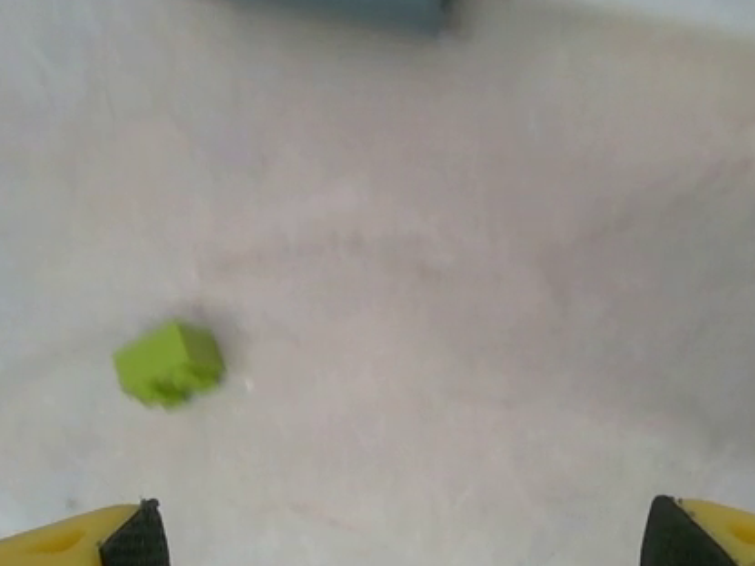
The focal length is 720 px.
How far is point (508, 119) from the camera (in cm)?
30.7
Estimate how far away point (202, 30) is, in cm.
36.3
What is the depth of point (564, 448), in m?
0.264
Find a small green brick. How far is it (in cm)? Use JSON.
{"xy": [171, 363], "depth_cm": 27.8}
